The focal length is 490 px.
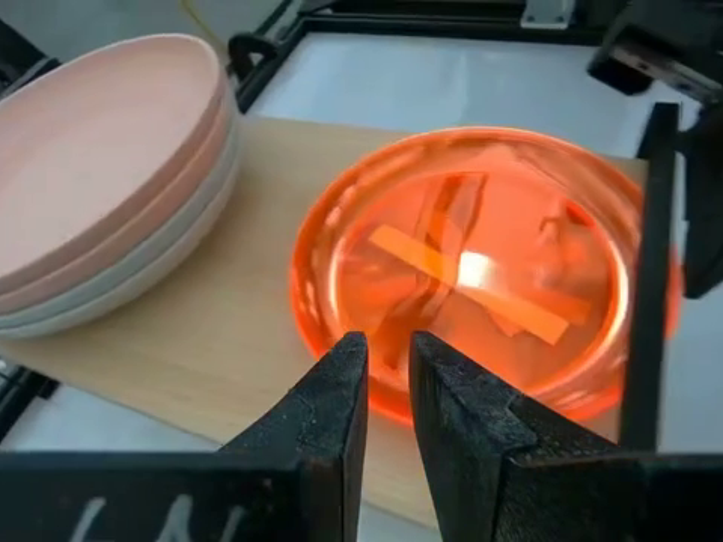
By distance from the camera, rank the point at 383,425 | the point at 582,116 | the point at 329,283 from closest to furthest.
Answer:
1. the point at 383,425
2. the point at 329,283
3. the point at 582,116

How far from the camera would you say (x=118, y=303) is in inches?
8.67

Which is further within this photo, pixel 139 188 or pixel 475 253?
pixel 475 253

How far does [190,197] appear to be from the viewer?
0.217 m

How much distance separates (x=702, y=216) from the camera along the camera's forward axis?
0.729 ft

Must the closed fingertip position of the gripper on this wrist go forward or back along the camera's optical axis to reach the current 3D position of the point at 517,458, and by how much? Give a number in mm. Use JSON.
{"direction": "back", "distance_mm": 54}

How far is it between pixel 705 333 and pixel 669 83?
0.647ft

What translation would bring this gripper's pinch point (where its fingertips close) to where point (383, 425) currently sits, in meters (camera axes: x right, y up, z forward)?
(0.002, -0.040, 0.081)

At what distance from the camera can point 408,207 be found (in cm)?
25.1

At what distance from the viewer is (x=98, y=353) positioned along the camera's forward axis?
0.233 meters

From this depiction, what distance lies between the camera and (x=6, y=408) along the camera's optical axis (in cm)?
37.5

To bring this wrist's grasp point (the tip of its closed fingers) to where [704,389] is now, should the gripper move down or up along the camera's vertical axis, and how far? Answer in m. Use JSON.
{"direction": "down", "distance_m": 0.057}

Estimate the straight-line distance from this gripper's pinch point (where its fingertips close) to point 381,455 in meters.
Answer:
0.090

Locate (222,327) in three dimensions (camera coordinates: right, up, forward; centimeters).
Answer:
(-6.7, -2.7, 23.0)

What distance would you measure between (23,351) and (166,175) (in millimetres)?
127

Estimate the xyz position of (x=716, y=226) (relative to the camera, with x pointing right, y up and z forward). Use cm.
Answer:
(15.8, 2.0, 22.0)

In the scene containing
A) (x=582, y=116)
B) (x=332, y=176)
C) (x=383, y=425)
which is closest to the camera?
(x=383, y=425)

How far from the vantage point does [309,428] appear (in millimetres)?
64

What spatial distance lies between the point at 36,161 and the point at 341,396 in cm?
32.4

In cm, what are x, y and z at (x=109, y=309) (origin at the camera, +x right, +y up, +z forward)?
(-11.7, -1.8, 22.2)

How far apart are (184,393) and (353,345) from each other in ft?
0.477

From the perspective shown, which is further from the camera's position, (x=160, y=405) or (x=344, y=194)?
(x=344, y=194)

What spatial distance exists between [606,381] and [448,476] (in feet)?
0.392

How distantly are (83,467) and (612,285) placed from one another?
0.201m

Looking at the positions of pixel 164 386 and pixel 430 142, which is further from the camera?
pixel 430 142

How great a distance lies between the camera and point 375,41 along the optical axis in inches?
24.54

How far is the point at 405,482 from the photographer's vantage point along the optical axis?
17.8 cm
